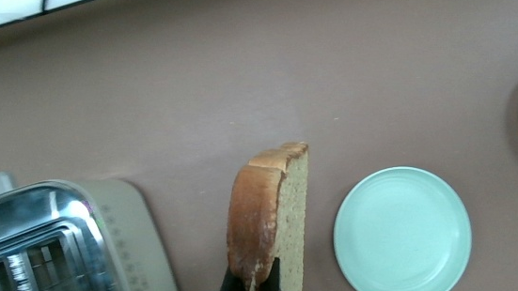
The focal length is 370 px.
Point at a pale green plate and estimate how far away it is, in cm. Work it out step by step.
Position in the image: (401, 227)
Opposite edges: (334, 237), (471, 237)
Size in pixels = 471 - 334 = 137 px
True size ~ 20.1 cm
Depth = focal length * true size / size in pixels = 370 * 20.1 / 137 = 54.3 cm
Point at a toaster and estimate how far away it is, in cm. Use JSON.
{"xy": [70, 253], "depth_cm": 33.7}
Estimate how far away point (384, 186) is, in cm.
53.7
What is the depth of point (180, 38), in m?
0.550
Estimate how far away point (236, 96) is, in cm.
54.6
